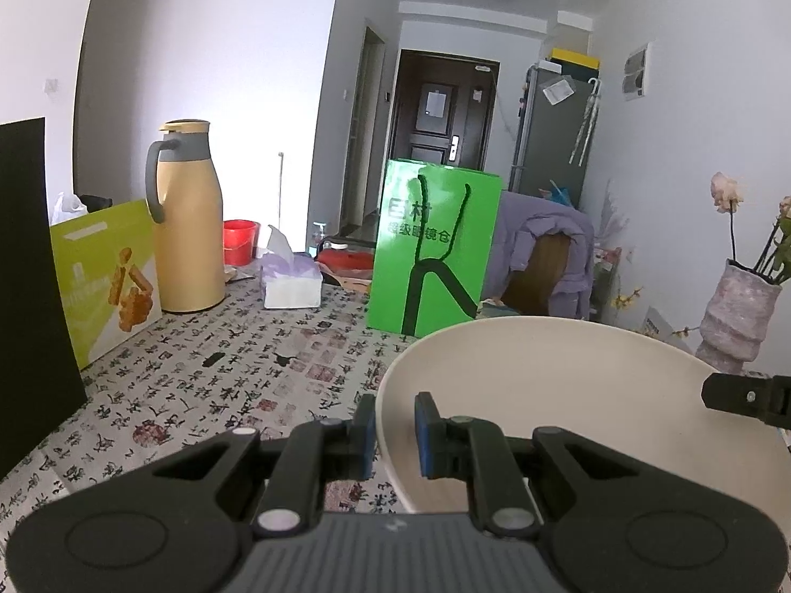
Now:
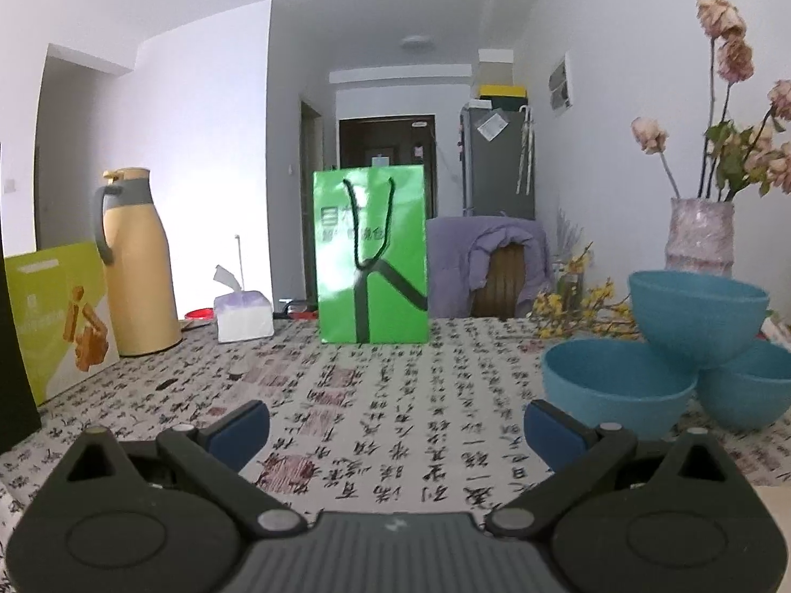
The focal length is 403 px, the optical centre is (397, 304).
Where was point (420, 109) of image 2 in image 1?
[486, 54]
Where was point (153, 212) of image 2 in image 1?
[210, 167]
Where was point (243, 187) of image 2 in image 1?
[294, 106]
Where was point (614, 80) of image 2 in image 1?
[694, 89]
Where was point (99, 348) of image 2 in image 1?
[143, 307]
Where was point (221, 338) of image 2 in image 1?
[267, 303]
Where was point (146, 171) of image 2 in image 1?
[206, 124]
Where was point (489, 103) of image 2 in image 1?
[559, 68]
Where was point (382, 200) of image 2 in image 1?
[455, 206]
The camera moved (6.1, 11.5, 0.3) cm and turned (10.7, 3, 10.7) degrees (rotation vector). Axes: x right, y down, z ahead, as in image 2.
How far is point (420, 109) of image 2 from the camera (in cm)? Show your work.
Same point in image 1: (486, 54)
Lens distortion: too large to triangulate
Depth by eye ≈ 481.9 cm
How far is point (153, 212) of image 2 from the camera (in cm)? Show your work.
Same point in image 1: (210, 167)
Lens distortion: too large to triangulate
Depth by eye ≈ 61.9 cm
